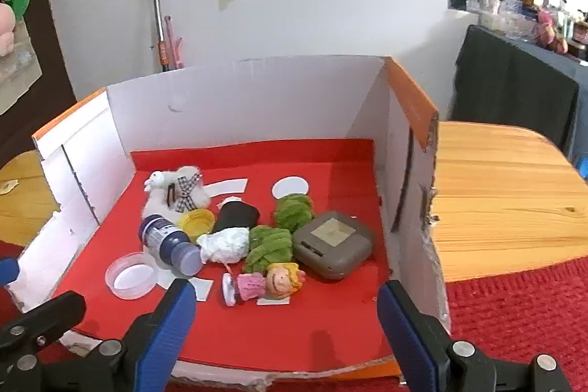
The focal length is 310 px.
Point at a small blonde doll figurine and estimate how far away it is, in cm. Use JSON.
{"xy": [264, 283], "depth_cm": 18.4}
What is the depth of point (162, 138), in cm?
29.9
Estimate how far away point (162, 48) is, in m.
1.041
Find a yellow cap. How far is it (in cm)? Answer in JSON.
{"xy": [196, 220], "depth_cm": 23.8}
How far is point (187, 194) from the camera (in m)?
0.248
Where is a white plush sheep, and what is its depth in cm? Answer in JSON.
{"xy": [178, 191], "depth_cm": 25.2}
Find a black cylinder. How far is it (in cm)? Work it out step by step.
Pixel: (239, 214)
Opposite edges: (216, 218), (259, 213)
Size in pixels = √((259 − 216)² + (218 − 213)²) = 43 px
Physical size ≈ 3.4 cm
Distance = focal length × physical size ÷ size in pixels = 310 × 3.4 ÷ 43 = 24.5 cm
